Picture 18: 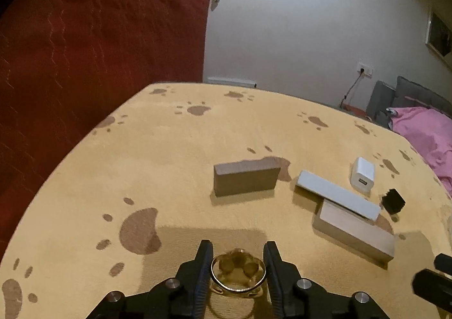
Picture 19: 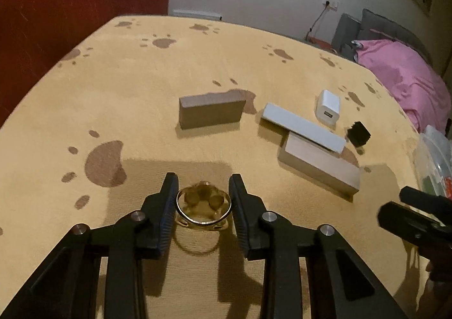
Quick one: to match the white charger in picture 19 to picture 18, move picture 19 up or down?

down

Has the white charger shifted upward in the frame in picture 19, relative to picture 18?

yes

